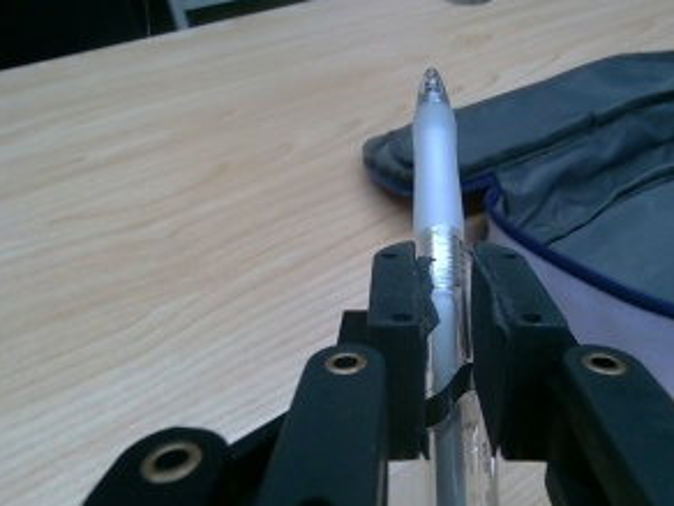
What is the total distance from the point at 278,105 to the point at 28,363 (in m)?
0.22

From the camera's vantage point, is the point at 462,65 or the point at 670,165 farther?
the point at 462,65

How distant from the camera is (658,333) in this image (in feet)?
0.51

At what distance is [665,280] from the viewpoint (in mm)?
198

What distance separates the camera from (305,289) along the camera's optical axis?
23.6 cm

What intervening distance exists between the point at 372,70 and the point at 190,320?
0.25 metres

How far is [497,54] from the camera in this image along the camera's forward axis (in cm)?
39.2

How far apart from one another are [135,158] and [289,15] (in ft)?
0.81

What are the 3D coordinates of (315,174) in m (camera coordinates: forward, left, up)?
(0.299, 0.012, 0.046)

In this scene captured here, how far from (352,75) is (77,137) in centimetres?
19.7

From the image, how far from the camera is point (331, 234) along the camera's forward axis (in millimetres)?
260

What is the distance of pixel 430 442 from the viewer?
85 millimetres

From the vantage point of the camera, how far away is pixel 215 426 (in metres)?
0.19

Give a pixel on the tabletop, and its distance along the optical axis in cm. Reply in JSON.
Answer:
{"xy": [137, 188], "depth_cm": 30.8}

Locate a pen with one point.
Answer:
(437, 176)

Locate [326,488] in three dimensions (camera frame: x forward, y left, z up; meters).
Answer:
(0.051, 0.001, -0.024)

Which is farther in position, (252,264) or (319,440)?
(252,264)

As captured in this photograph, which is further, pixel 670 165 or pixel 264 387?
pixel 670 165

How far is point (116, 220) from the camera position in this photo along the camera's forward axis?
11.32 inches
